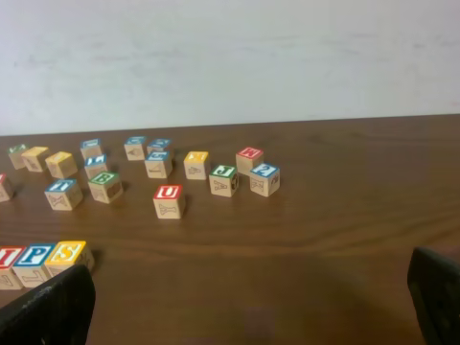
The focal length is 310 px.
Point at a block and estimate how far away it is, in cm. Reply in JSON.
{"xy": [64, 195], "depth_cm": 39.7}
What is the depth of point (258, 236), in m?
0.35
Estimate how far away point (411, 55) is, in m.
0.55
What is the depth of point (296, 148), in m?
0.52
